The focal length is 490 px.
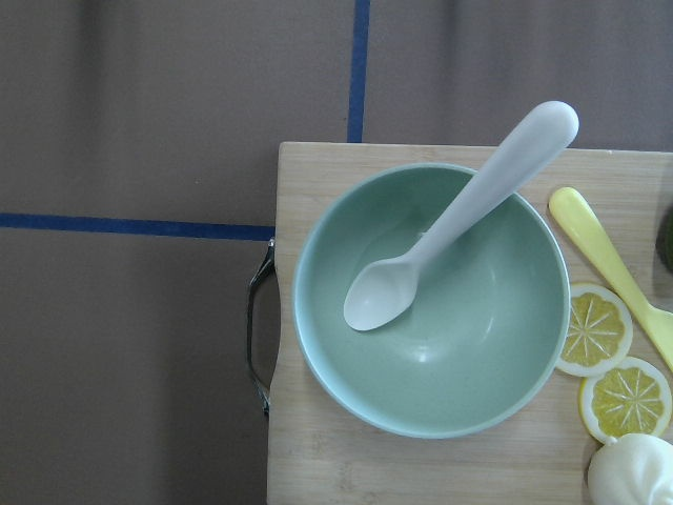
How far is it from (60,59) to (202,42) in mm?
100

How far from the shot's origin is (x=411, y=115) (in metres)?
0.327

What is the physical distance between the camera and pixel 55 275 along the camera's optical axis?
0.338 m

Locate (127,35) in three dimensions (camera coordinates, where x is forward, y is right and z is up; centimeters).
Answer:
(33.4, -14.4, 14.8)

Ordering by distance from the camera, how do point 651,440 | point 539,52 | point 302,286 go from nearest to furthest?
point 302,286, point 651,440, point 539,52

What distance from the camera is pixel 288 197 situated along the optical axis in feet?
1.035

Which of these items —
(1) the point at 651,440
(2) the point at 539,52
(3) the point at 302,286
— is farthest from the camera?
(2) the point at 539,52

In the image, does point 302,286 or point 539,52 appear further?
point 539,52

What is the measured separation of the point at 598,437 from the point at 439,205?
0.605 feet

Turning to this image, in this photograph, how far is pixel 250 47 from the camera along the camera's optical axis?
1.085ft

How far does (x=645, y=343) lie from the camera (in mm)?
309

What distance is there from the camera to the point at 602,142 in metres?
0.323

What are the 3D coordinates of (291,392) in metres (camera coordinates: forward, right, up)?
(0.317, -0.030, -0.093)

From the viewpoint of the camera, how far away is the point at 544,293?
25.1cm

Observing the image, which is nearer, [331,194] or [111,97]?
[331,194]

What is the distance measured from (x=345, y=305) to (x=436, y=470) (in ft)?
0.423

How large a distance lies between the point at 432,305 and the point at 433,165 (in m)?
0.092

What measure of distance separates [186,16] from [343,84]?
0.117m

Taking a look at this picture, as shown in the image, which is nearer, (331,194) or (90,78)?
(331,194)

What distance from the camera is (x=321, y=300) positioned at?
0.888 ft

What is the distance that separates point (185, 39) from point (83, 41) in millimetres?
71

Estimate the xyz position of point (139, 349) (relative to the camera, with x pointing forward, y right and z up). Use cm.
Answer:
(33.6, -13.7, -6.8)

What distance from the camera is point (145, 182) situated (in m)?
0.334
